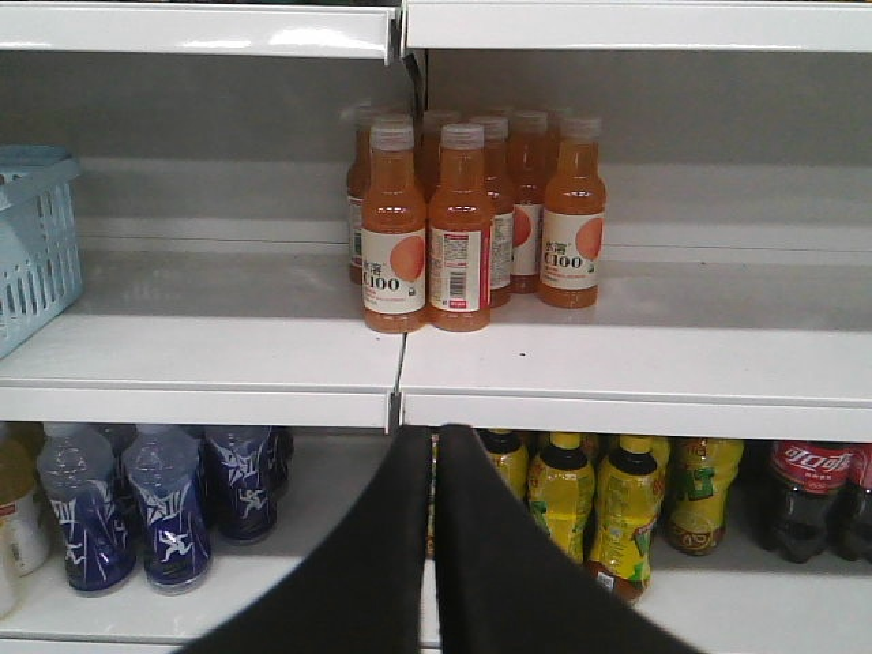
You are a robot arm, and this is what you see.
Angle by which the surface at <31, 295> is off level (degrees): 84
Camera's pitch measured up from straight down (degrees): 64
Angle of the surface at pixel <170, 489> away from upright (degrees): 5
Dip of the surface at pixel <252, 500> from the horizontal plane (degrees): 87
